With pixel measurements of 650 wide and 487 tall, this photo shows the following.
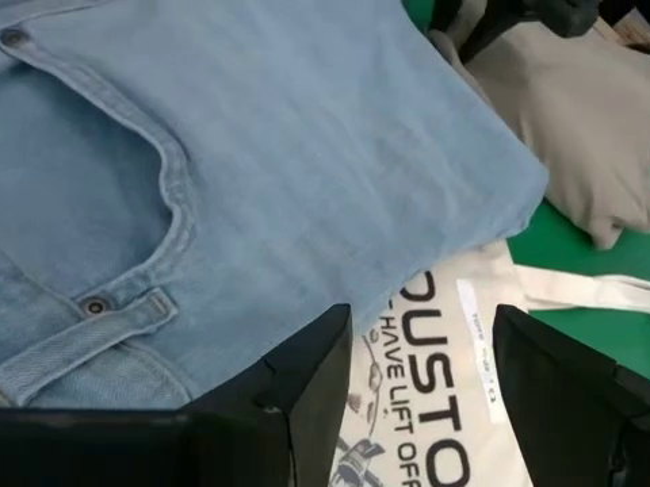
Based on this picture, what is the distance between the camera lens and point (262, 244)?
216 mm

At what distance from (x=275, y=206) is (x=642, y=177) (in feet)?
1.295

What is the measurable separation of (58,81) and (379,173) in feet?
0.542

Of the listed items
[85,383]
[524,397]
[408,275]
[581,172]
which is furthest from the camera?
[581,172]

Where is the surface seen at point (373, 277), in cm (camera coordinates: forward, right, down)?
(23.0, 2.6, 1.8)

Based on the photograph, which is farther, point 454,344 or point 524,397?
point 454,344

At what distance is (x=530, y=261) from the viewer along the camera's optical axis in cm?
34.1

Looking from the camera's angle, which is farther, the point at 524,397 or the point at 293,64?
the point at 293,64

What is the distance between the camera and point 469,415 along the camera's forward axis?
256 mm

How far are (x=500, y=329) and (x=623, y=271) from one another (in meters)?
0.385

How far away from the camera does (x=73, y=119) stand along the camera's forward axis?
0.708 ft

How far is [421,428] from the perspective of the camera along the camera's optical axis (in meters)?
0.242

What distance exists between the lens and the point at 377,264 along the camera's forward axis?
0.234 meters

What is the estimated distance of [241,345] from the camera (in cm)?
20.0

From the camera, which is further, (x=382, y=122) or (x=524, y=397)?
(x=382, y=122)

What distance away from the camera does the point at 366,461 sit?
8.80 inches

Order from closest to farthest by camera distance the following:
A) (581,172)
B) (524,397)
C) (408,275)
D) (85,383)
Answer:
(524,397) < (85,383) < (408,275) < (581,172)

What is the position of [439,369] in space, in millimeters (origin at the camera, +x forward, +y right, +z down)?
(260, 70, 77)

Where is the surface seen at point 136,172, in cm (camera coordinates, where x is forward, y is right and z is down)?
(21.6, -8.8, -3.3)

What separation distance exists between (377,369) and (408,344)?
0.089 feet

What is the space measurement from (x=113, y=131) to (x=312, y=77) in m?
0.115

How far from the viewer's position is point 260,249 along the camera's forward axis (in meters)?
0.215

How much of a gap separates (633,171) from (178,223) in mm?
428
